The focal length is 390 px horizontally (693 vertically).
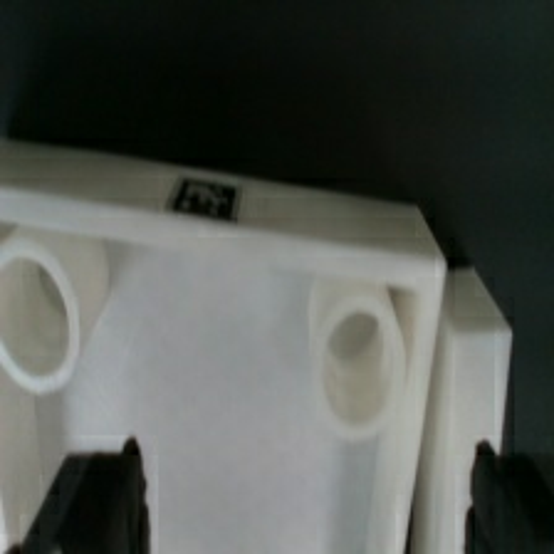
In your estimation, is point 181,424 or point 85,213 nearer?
point 85,213

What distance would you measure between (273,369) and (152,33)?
95 millimetres

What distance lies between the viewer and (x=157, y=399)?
18.4 centimetres

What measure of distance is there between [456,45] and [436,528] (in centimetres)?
11.3

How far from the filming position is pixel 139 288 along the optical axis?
171 mm

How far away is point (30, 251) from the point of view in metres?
0.146

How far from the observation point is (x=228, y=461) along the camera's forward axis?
0.628ft

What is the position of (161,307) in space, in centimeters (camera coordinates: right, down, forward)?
(-5.3, 0.9, 17.3)

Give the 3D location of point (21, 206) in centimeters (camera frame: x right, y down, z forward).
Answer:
(-9.5, -1.4, 14.3)

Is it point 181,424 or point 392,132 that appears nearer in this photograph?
point 392,132

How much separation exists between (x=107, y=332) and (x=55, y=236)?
3.6cm

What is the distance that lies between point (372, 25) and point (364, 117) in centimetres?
1.9

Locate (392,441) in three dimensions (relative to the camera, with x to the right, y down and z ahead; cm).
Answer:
(5.0, 4.3, 17.7)

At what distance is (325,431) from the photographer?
0.188m

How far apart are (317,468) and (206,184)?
96 mm

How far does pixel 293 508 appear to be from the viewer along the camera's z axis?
0.198m

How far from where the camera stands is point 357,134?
0.159 metres

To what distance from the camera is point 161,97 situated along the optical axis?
156 mm

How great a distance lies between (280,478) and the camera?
0.194 m

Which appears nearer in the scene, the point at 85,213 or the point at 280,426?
the point at 85,213

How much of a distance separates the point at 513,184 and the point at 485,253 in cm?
1.9
